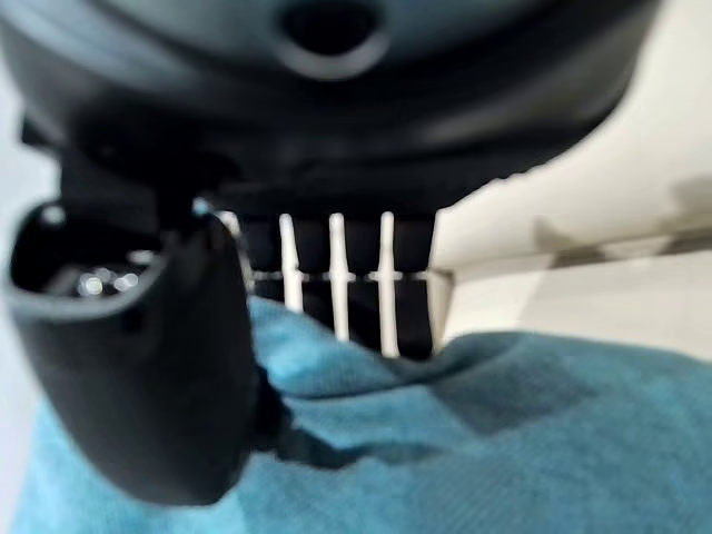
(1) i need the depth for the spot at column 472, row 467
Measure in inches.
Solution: ~2.9 inches
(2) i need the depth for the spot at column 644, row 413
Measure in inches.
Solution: ~2.9 inches
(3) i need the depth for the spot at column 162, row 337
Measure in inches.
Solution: ~2.5 inches
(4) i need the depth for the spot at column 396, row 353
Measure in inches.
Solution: ~5.0 inches
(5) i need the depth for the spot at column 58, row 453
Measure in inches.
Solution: ~3.3 inches
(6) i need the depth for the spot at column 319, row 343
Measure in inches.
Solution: ~4.1 inches
